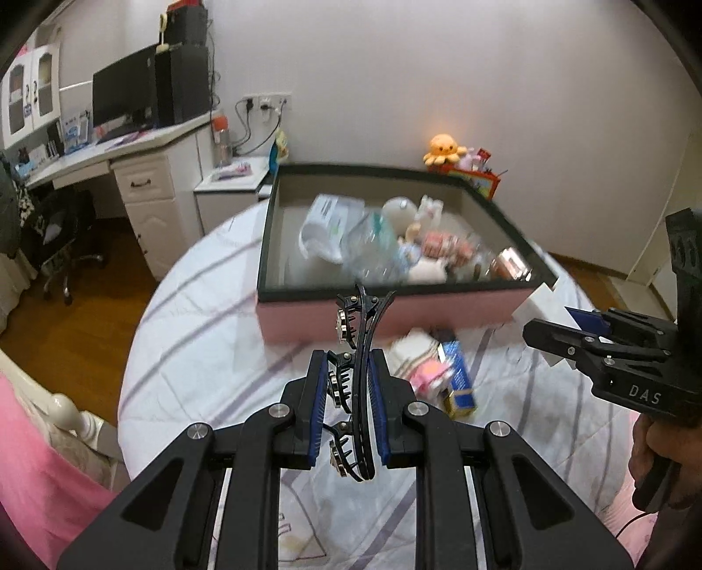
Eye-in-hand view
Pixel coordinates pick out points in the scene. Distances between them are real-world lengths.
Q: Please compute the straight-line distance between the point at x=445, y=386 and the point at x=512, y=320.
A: 13.0 cm.
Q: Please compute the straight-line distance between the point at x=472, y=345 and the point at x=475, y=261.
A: 10.0 cm.
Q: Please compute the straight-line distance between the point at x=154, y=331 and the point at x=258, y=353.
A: 10.2 cm.
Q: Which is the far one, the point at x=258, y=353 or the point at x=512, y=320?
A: The point at x=512, y=320.
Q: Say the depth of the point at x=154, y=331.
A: 19.2 cm.
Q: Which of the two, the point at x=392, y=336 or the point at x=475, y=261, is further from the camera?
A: The point at x=475, y=261.
